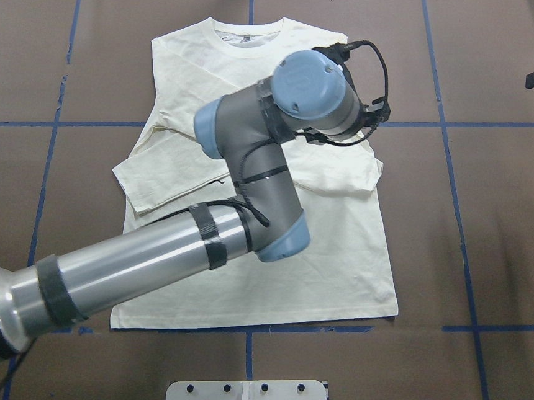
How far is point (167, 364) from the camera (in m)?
0.736
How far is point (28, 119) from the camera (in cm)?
89.6
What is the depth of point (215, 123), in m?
0.536
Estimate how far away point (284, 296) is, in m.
0.773
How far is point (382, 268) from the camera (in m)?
0.791
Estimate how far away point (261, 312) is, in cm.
76.1
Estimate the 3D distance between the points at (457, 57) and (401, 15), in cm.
15.8
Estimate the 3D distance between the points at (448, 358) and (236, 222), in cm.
49.1
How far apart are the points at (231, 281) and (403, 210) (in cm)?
35.2
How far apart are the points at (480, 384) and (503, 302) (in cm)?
14.9
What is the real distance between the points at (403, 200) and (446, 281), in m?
0.165
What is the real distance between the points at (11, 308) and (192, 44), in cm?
68.8
